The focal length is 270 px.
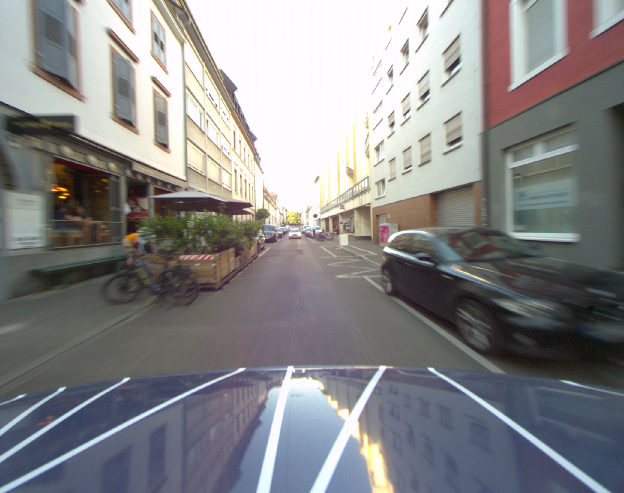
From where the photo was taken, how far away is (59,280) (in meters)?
5.99

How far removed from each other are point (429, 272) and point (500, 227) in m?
5.38

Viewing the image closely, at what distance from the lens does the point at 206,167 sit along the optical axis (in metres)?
17.1

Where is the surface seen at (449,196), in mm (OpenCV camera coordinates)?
(5470, -2031, 11307)

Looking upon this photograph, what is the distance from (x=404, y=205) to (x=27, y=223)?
1470 centimetres

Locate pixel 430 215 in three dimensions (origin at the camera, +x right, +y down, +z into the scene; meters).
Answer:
(5.08, -1.38, 12.29)

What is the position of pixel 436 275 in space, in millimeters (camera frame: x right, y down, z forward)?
(1752, 402, 4074)

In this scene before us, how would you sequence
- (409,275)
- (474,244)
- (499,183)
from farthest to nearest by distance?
1. (499,183)
2. (409,275)
3. (474,244)

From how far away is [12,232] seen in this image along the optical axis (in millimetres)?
5011

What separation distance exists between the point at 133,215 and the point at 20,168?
199 inches

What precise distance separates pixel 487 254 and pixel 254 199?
35.9 metres

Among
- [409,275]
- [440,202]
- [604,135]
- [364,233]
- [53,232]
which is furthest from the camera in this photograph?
[364,233]

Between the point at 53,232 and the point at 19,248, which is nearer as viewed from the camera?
the point at 19,248

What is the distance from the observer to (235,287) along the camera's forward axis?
771 cm

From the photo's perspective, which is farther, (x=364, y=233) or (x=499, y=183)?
(x=364, y=233)

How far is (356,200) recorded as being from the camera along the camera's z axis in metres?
25.7

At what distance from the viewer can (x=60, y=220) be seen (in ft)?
22.0

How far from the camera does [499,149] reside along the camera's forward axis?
313 inches

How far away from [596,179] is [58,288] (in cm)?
1141

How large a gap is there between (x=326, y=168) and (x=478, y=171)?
152 ft

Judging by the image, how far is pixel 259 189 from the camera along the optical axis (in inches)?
1718

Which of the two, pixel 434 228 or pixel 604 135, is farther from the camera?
pixel 434 228

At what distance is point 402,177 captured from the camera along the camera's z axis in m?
15.1
